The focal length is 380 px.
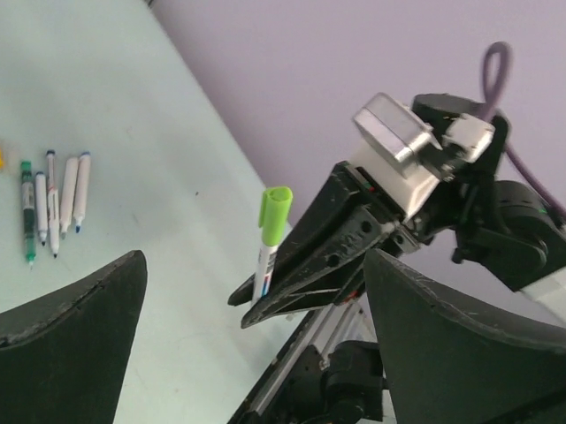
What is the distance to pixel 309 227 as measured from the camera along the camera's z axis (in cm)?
26.7

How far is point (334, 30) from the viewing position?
669 millimetres

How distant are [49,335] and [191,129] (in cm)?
61.8

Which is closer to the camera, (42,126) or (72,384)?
(72,384)

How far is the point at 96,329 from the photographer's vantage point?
99mm

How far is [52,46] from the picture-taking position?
1.656 ft

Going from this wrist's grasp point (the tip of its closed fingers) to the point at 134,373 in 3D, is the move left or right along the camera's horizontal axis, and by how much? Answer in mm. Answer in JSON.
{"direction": "left", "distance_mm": 144}

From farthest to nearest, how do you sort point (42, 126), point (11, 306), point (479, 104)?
point (42, 126) > point (11, 306) > point (479, 104)

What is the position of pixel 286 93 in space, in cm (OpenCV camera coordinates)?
(0.5, -22.9, 73.4)

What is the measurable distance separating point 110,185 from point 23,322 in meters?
0.432

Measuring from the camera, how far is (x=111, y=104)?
1.775 feet

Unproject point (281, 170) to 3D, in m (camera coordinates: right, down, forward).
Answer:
(-0.004, -0.084, 0.785)

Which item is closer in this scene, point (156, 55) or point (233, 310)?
point (233, 310)

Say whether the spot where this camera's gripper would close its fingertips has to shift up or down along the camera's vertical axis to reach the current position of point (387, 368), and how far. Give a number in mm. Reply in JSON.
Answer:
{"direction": "down", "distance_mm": 32}

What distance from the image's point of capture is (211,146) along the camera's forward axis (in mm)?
684

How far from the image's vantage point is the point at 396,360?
0.116m

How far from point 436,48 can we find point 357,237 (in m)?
0.504

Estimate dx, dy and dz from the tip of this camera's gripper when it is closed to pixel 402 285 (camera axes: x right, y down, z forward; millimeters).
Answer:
(45, 3, -39)

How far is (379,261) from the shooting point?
131 mm

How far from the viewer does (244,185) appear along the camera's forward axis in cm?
70.5

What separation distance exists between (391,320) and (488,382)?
0.162 ft

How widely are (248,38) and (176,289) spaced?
1.668 feet

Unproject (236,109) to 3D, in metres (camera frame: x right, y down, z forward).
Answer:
(-0.097, -0.213, 0.783)

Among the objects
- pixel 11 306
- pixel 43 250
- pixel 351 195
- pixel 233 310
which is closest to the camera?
pixel 351 195

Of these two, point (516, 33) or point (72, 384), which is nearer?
point (72, 384)

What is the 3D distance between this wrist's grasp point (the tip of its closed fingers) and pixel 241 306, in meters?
0.420

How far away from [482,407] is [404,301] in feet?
0.125
